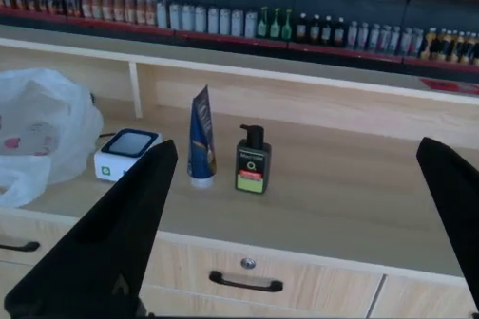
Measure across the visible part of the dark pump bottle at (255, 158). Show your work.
Physical size ~ 6.1 cm
Edge pixels: (236, 157), (269, 160)
Size in the image = sqrt((269 - 236)**2 + (160 - 157)**2) = 33 px
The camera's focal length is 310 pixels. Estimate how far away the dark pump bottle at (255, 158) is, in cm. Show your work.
Distance = focal length * physical size / size in the image = 310 * 6.1 / 33 = 57.3 cm
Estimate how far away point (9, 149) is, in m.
0.628
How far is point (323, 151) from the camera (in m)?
0.756
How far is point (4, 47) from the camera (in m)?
0.884
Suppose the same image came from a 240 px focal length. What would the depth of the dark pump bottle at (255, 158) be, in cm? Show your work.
Distance = focal length * physical size / size in the image = 240 * 6.1 / 33 = 44.4 cm
